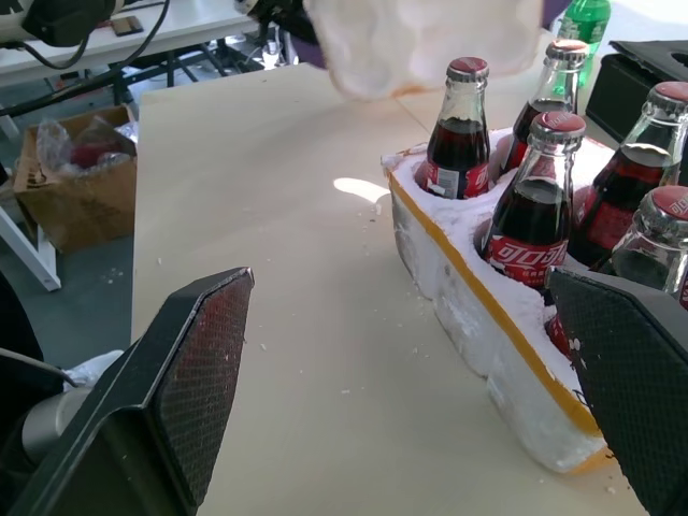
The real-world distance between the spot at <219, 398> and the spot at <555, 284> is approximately 80 millimeters.
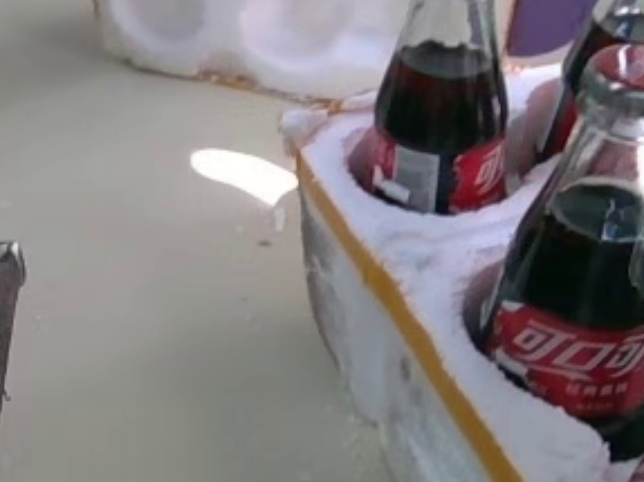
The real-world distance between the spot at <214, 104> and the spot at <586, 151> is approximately 358 millimeters.
